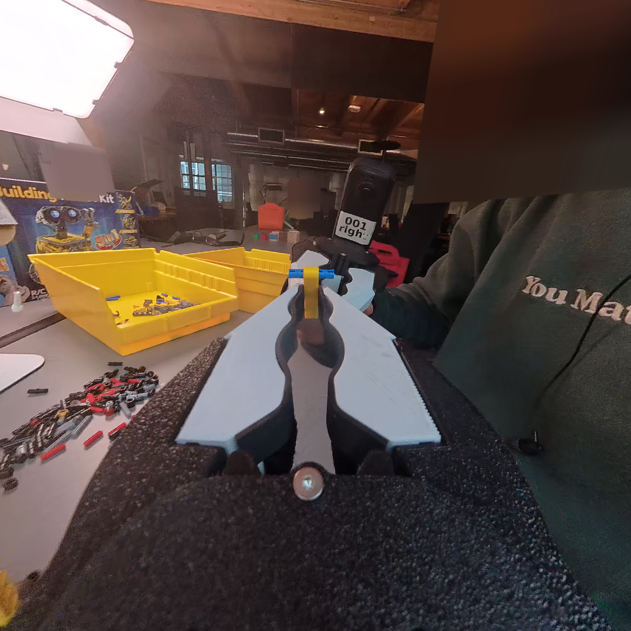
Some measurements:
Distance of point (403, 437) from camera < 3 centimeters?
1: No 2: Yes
1
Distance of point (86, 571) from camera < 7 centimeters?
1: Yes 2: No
1
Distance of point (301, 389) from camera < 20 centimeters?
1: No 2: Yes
1
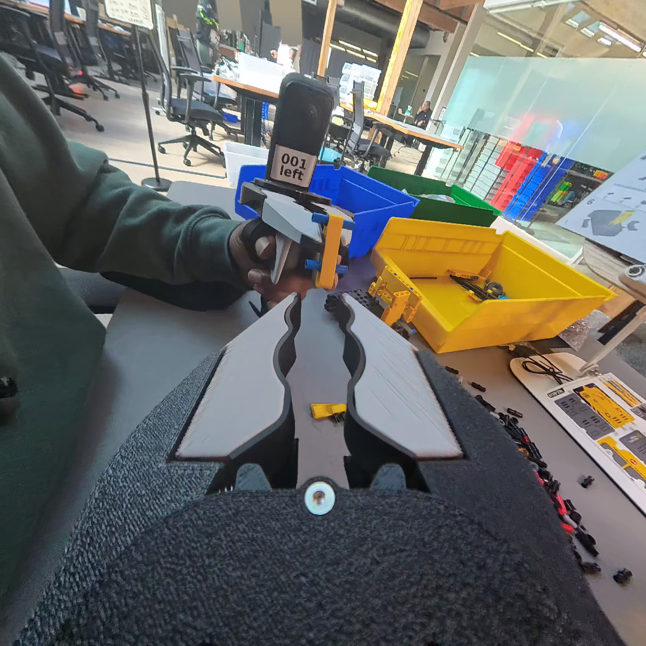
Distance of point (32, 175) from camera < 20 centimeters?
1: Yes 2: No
2
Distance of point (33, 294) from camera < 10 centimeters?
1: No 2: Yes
1
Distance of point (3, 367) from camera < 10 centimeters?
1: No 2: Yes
1
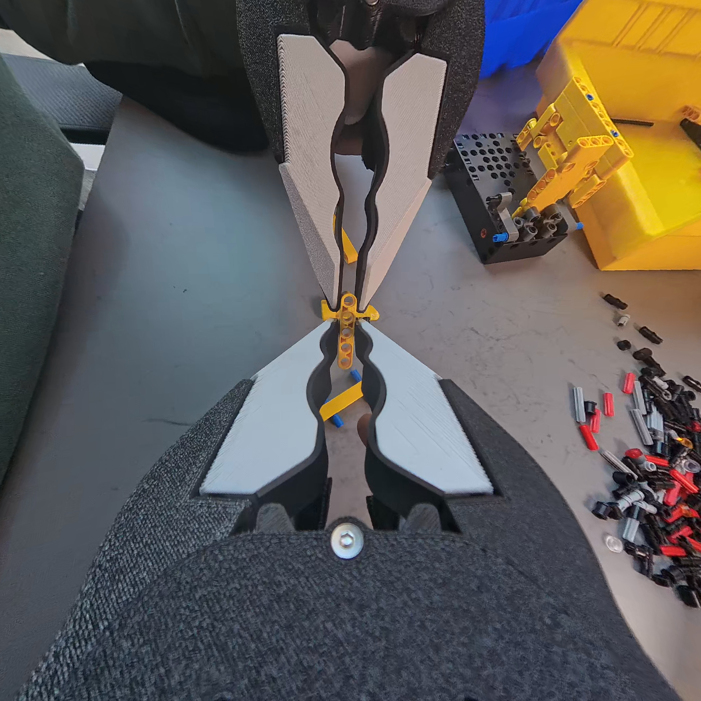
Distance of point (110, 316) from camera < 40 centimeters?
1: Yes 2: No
1
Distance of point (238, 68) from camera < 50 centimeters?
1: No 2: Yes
2
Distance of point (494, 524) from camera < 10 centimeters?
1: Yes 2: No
1
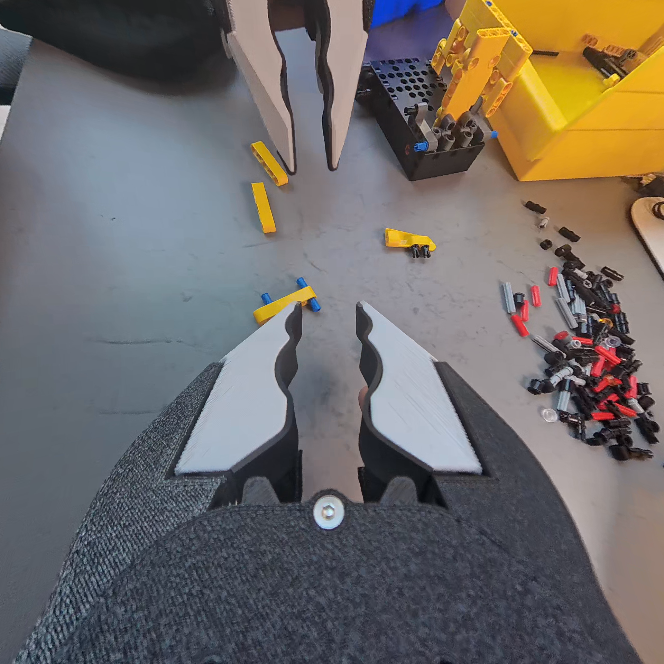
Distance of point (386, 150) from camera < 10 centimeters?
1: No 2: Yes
1
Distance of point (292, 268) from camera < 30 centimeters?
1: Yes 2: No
1
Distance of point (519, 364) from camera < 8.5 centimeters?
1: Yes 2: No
2
